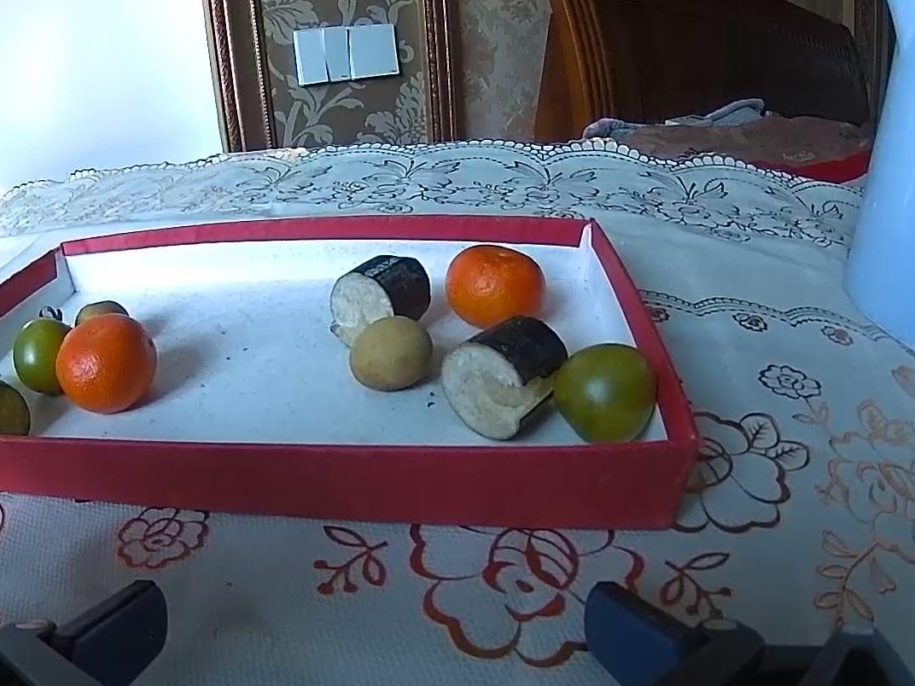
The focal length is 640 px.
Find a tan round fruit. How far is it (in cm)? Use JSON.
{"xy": [392, 354], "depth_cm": 23.2}
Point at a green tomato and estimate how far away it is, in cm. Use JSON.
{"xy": [41, 335], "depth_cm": 25.2}
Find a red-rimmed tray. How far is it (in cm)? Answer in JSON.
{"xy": [254, 420], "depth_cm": 23.8}
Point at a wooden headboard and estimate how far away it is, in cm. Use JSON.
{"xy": [648, 38], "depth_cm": 105.2}
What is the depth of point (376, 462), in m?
0.171
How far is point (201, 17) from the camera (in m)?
0.748
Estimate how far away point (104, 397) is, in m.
0.240
